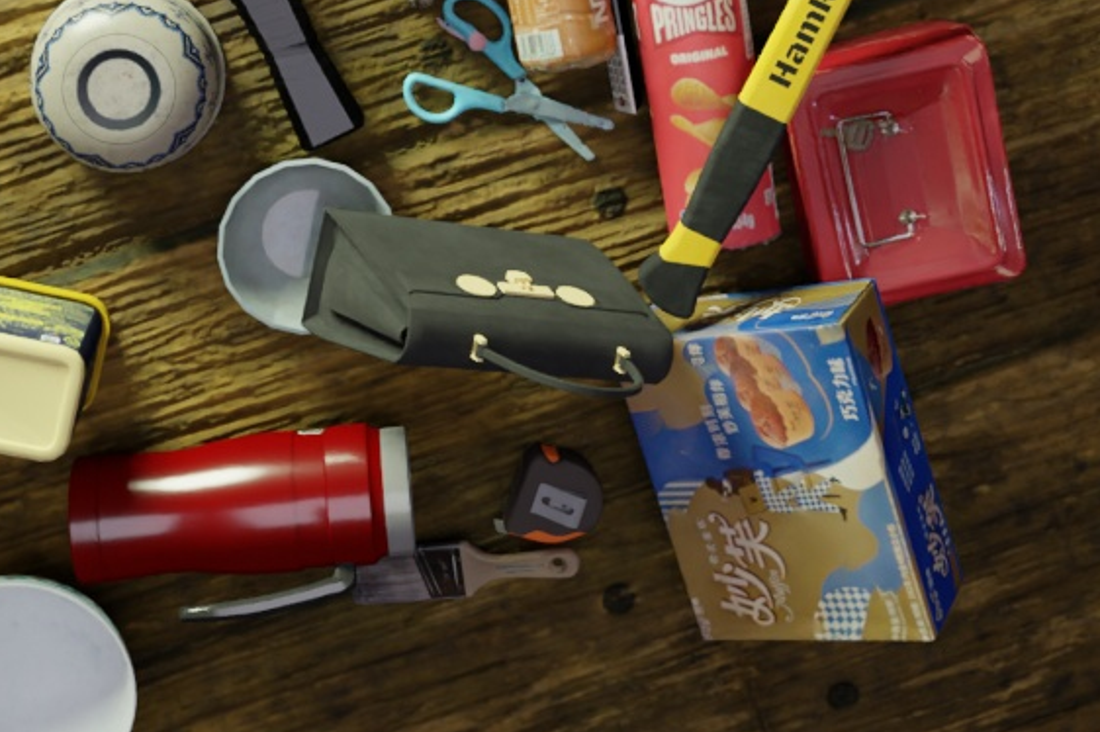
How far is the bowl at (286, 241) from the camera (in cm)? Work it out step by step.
Edges: (342, 164), (241, 308)
Actual size across the line of sight ≈ 10.6 cm
Apparent size = √((342 − 241)² + (308 − 164)²) = 176 px
Focal length ≈ 1800 px
Depth = focal length × actual size ÷ apparent size = 1800 × 10.6 ÷ 176 = 108.4 cm
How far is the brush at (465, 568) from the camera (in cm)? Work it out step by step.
Edges: (352, 581), (580, 560)
Actual size across the line of sight ≈ 14.3 cm
Apparent size = √((580 − 352)² + (581 − 560)²) = 229 px
Depth = focal length × actual size ÷ apparent size = 1800 × 14.3 ÷ 229 = 112.4 cm
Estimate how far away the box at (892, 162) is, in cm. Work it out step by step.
Edges: (874, 33), (923, 297)
Actual size across the line of sight ≈ 16.4 cm
Apparent size = √((923 − 874)² + (297 − 33)²) = 269 px
Depth = focal length × actual size ÷ apparent size = 1800 × 16.4 ÷ 269 = 109.7 cm
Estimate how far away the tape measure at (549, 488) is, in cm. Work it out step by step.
Edges: (573, 450), (533, 542)
Actual size across the line of sight ≈ 6.3 cm
Apparent size = √((573 − 533)² + (542 − 450)²) = 100 px
Depth = focal length × actual size ÷ apparent size = 1800 × 6.3 ÷ 100 = 113.4 cm
